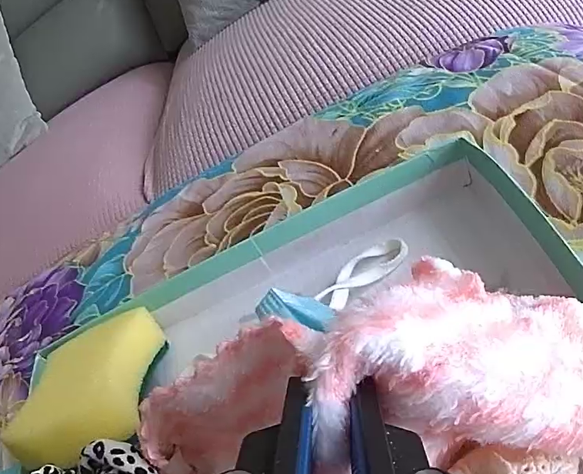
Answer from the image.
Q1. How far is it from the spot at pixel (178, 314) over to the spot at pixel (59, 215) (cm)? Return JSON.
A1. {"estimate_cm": 31.5}

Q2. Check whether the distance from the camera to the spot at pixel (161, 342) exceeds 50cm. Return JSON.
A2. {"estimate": false}

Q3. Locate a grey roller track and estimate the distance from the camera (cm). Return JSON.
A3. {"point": null, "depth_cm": null}

